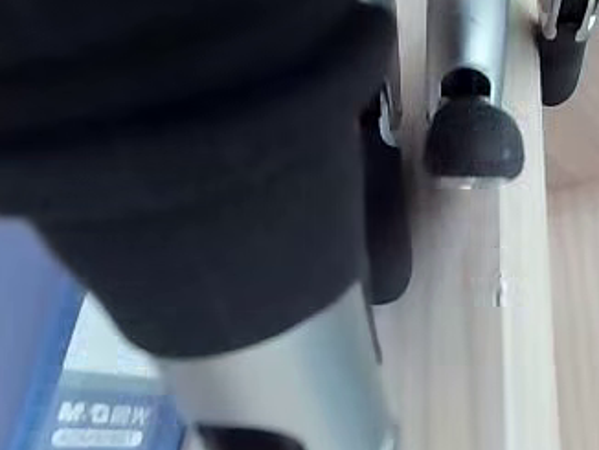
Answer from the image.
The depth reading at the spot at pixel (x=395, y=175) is 11.1 cm.
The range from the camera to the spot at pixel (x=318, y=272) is 6.1 cm.
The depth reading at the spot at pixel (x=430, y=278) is 10.4 cm.
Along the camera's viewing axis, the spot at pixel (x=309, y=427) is 6.7 cm out.
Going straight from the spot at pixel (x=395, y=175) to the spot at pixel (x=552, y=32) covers 6.2 cm.
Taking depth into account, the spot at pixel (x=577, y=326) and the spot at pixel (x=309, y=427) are 44.7 cm apart.
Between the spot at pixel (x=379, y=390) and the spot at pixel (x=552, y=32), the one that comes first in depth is the spot at pixel (x=379, y=390).
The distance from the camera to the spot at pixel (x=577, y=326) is 44.2 cm.
